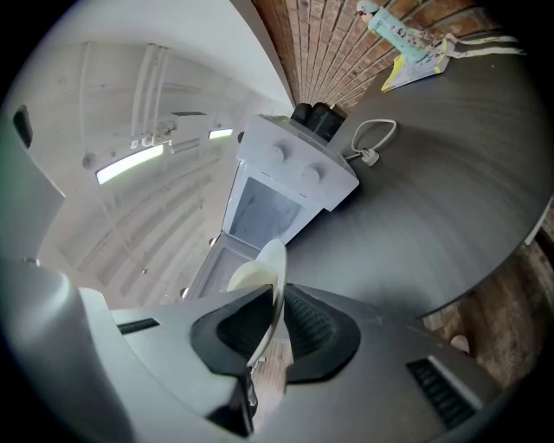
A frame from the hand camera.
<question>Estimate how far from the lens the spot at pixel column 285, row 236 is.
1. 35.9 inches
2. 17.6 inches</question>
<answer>2.</answer>
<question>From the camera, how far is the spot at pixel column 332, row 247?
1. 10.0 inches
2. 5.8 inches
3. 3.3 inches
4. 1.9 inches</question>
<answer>1.</answer>
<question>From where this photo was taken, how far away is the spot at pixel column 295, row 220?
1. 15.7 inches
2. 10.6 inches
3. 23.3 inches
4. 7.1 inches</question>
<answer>1.</answer>
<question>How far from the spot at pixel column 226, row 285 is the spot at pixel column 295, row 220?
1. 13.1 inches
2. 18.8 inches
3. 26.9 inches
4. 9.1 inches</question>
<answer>1.</answer>
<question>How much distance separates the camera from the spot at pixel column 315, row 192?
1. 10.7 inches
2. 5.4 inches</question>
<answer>1.</answer>
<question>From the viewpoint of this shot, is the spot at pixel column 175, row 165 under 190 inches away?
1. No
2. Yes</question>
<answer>2.</answer>
